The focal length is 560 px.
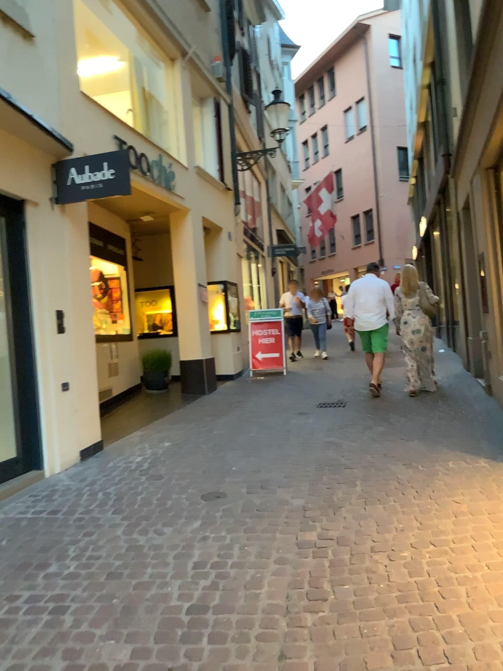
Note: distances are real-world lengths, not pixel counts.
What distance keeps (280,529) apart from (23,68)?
13.0 feet

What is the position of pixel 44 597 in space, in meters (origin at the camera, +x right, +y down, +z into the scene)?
(-0.97, 1.27, 2.64)

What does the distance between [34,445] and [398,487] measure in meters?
2.88

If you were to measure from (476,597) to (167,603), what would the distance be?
135 centimetres

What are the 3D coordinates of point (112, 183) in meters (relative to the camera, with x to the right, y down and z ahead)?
(-1.19, -1.25, 4.84)

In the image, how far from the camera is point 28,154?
4.68m

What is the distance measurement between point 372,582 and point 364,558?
0.23 meters

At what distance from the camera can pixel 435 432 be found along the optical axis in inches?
194

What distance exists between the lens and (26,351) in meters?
4.61

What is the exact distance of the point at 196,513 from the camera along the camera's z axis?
359cm

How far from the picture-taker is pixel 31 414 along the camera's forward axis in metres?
4.57

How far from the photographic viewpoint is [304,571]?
2.77 m

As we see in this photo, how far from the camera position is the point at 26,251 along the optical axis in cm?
467

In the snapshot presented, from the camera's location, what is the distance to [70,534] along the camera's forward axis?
337cm

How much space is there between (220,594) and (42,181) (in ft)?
12.5

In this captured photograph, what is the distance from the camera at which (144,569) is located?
9.47ft

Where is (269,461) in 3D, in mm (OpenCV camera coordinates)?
(159, 1090, 4590)

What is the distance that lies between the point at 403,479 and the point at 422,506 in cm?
49
